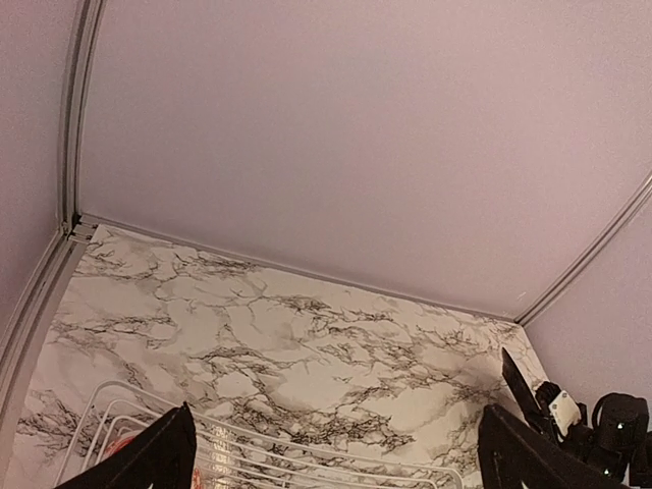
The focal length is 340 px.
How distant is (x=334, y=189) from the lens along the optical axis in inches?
22.15

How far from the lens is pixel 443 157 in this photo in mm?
549

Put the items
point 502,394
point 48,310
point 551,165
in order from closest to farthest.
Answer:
point 48,310 → point 551,165 → point 502,394

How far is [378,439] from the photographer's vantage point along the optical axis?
1.489 ft

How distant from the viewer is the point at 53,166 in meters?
0.40

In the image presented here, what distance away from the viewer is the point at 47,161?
14.68 inches

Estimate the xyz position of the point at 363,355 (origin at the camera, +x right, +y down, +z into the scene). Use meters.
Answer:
(0.052, 0.178, 0.569)

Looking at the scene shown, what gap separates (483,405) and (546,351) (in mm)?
416

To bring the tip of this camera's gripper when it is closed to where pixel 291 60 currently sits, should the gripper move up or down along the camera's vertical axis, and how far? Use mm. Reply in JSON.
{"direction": "up", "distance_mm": 309}

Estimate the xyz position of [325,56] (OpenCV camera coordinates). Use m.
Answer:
(-0.010, -0.263, 0.416)

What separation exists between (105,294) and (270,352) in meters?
0.26

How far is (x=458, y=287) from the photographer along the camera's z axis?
0.79m

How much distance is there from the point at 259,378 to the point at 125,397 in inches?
7.26

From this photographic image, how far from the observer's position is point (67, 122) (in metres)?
0.38

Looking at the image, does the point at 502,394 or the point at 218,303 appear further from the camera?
the point at 502,394

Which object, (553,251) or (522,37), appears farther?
(553,251)

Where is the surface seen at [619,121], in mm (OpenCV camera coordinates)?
(616, -277, 523)

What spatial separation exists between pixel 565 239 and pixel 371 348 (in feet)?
1.95

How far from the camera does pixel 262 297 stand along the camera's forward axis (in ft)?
1.84

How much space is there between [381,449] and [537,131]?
23.64 inches

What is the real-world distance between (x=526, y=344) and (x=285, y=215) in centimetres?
77.4

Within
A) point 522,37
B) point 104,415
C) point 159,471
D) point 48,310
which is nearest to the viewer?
point 159,471

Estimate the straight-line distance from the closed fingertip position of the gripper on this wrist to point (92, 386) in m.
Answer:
0.38

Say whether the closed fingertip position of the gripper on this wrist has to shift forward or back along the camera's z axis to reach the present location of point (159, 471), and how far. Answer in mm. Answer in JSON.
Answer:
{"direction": "back", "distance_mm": 23}

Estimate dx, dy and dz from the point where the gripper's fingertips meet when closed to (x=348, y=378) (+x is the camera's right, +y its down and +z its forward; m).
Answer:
(0.025, 0.148, 0.425)

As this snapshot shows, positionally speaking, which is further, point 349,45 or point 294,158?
point 294,158

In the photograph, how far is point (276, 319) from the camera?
54.1 cm
